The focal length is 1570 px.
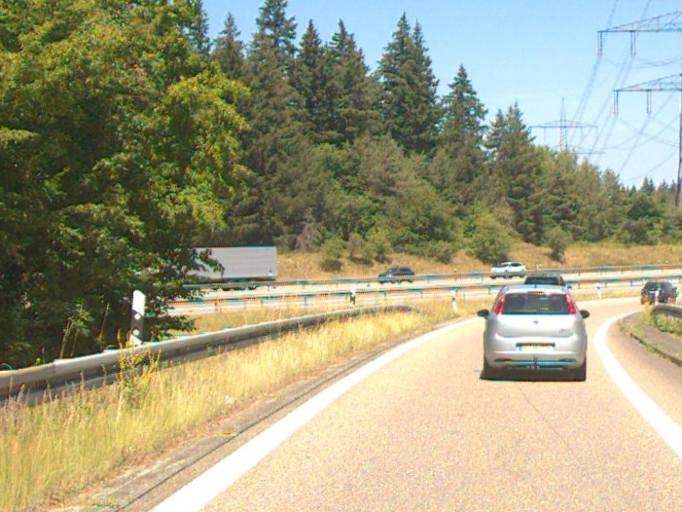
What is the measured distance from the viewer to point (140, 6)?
29611 mm

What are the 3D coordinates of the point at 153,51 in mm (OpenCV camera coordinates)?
(-3316, -3474, 28571)

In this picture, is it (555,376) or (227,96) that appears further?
(227,96)

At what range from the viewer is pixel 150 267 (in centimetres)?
2937

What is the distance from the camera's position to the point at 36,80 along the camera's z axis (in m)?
20.2

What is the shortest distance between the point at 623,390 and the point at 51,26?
939 centimetres

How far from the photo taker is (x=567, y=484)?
471 inches

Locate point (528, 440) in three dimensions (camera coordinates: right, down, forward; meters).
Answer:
(1.85, 1.73, 15.38)

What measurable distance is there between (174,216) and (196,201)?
0.48 meters

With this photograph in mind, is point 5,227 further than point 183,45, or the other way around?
point 183,45

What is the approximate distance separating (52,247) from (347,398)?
5859 millimetres

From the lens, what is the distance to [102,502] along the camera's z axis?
1076cm

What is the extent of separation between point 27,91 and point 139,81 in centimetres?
552

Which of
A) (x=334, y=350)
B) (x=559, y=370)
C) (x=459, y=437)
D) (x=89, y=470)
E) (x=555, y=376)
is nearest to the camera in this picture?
(x=89, y=470)

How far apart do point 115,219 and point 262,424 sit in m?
8.66

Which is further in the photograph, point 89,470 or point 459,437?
point 459,437

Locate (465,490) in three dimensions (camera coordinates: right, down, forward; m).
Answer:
(0.93, 1.67, 11.75)

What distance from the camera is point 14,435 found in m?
10.7

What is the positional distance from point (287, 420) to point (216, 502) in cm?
639

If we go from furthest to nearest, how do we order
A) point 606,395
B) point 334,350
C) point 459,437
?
point 334,350
point 606,395
point 459,437

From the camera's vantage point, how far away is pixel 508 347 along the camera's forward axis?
23.5 metres

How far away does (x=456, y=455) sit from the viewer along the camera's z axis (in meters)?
14.3

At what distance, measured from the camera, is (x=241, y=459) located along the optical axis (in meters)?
13.7
